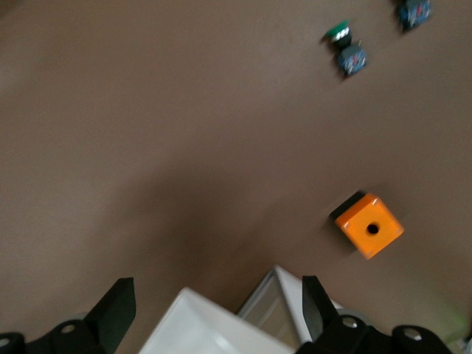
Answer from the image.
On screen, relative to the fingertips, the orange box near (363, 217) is higher.
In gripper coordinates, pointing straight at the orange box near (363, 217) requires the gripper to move down.
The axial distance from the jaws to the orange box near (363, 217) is 29.7 centimeters.
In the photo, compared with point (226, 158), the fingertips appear lower.
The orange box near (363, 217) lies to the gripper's right.
